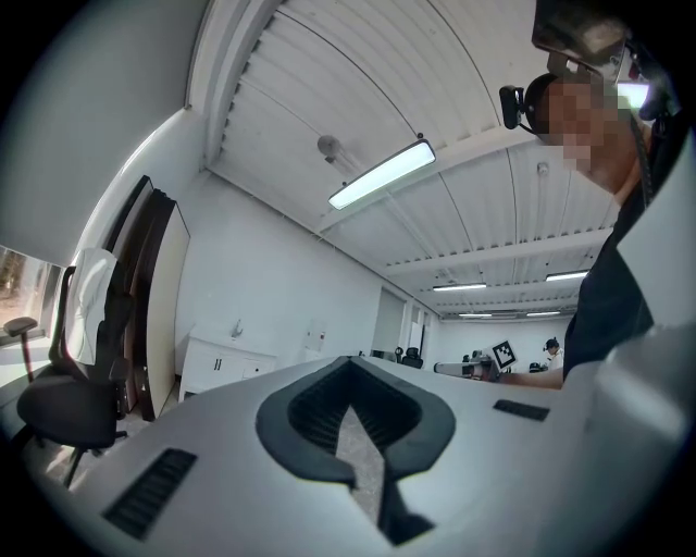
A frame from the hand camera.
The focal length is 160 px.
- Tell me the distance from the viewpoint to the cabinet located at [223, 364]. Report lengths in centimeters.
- 137.8 centimeters
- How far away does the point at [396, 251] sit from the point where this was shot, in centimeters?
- 323.4 centimeters
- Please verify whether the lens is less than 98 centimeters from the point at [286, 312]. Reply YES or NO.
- NO
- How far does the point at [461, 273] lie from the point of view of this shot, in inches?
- 131.3 inches
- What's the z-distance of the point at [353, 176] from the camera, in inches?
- 71.2 inches
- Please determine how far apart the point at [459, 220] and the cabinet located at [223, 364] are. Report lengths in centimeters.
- 343.0 centimeters
